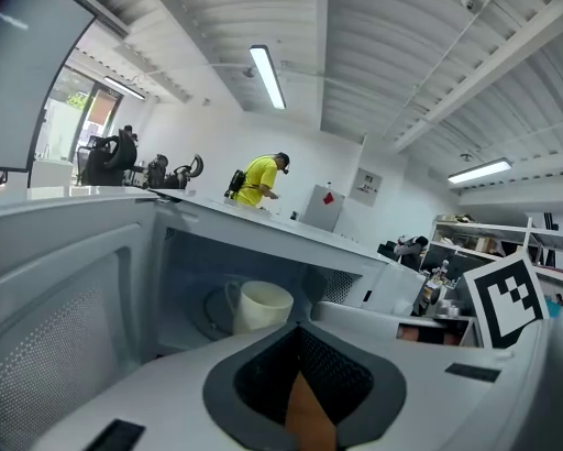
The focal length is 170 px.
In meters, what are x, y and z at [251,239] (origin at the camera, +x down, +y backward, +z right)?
(0.016, -0.192, -0.035)

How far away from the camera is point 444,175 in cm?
247.6

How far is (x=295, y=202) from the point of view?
10.269 feet

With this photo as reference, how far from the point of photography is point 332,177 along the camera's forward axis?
9.767 feet

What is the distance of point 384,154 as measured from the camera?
2.62 meters

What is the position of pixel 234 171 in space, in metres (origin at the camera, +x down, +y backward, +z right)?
(-1.086, -3.244, -0.939)

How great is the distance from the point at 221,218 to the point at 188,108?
4780 mm

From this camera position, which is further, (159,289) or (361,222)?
(361,222)

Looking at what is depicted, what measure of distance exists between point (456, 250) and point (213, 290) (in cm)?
289.9

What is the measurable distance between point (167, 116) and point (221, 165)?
89.54 inches

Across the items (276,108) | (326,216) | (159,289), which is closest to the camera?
(159,289)

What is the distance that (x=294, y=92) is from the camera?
7.818ft

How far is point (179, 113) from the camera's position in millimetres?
3390

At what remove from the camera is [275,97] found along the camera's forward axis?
2113 mm

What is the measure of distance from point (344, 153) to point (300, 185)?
3.488ft

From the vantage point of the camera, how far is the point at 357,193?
2733 millimetres
